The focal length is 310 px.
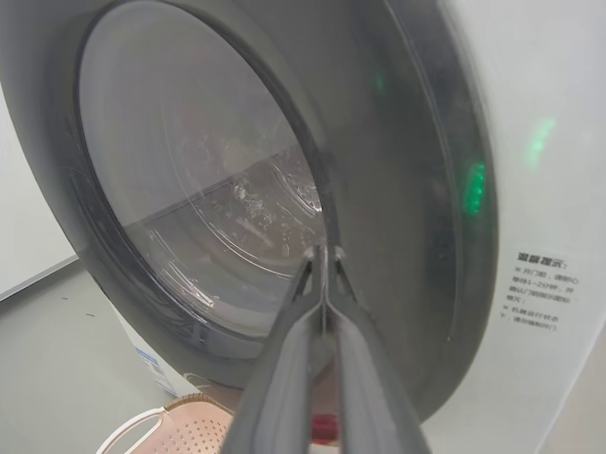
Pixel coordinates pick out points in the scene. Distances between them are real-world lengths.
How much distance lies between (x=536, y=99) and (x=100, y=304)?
1.007 meters

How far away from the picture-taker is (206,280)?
14.48 inches

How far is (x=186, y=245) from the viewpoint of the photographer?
14.85 inches

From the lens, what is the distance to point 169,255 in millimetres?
371

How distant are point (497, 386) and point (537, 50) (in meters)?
0.169

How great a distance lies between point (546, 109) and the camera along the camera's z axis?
0.353ft

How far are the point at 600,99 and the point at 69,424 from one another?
2.641 ft

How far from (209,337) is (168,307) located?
0.063m

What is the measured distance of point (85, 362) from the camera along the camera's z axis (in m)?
0.680

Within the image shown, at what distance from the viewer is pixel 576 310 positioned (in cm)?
13.2

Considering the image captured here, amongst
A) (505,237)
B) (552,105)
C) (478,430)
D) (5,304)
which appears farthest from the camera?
(5,304)

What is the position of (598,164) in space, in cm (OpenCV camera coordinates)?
(10.7, -2.3, 10.7)

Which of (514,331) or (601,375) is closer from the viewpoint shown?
(514,331)

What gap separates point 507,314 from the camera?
0.490 feet

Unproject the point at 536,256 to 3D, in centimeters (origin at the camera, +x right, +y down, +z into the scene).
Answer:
(10.1, 1.3, 13.1)

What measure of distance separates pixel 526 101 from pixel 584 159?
3.0cm

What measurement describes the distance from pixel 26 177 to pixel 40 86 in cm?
72.8

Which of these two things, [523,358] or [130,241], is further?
[130,241]

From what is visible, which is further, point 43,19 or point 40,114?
point 40,114

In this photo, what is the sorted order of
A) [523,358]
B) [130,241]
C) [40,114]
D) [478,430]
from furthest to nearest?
1. [130,241]
2. [40,114]
3. [478,430]
4. [523,358]

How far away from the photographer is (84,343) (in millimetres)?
729

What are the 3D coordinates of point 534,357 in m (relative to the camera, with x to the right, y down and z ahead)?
(0.117, 0.066, 0.152)

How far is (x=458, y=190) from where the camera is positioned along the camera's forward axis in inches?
4.66
